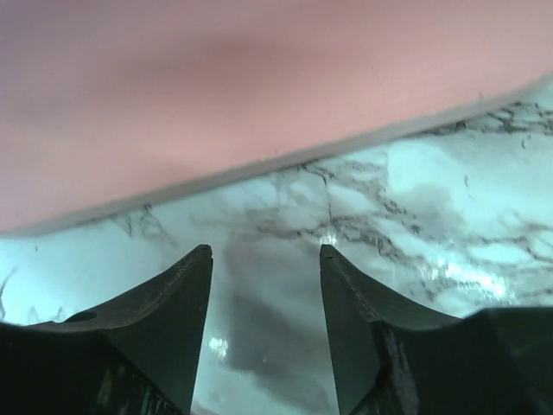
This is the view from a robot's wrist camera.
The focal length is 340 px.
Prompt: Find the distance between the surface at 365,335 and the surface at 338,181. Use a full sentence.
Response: The straight-line distance between the surface at 365,335 and the surface at 338,181 is 10.0 cm.

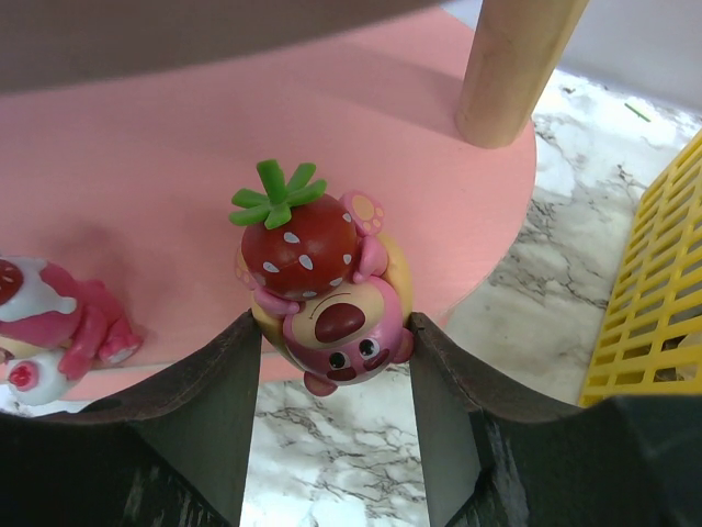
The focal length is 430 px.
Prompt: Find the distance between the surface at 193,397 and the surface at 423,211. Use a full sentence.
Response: The straight-line distance between the surface at 193,397 and the surface at 423,211 is 12.3 cm.

